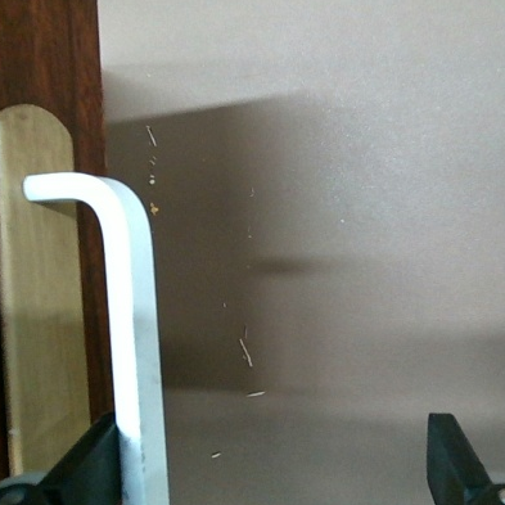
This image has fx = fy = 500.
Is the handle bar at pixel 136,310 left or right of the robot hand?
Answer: Confirmed: left.
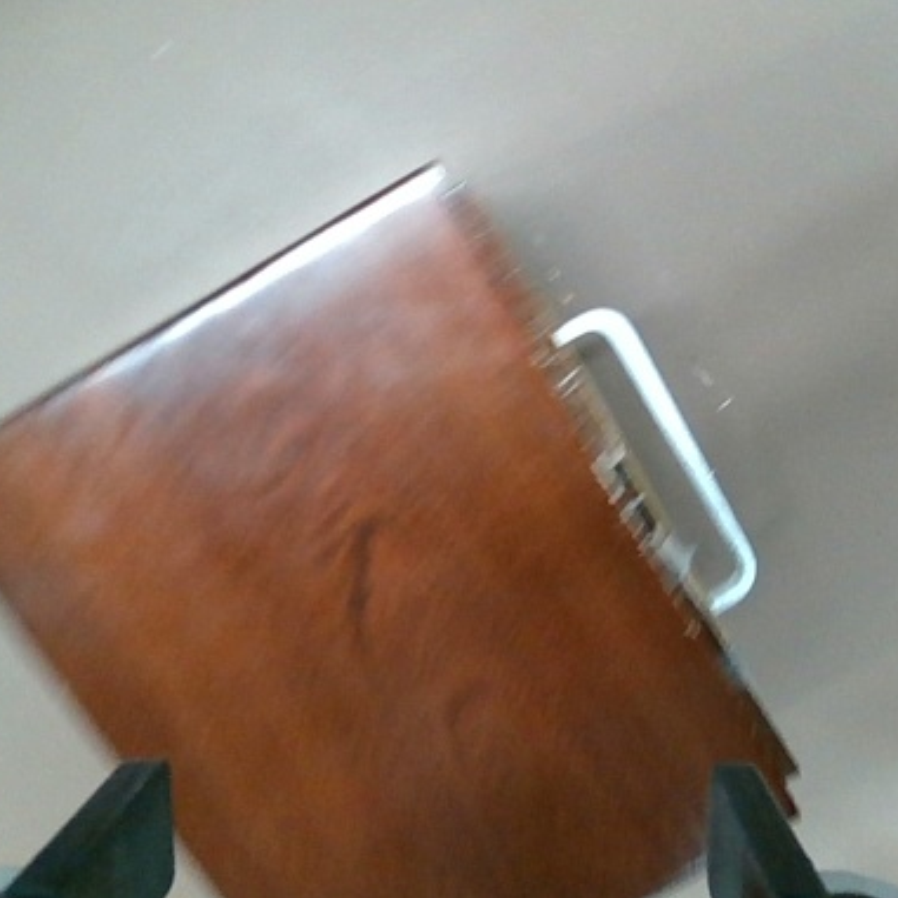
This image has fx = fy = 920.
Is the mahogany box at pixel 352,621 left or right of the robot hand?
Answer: Confirmed: left.
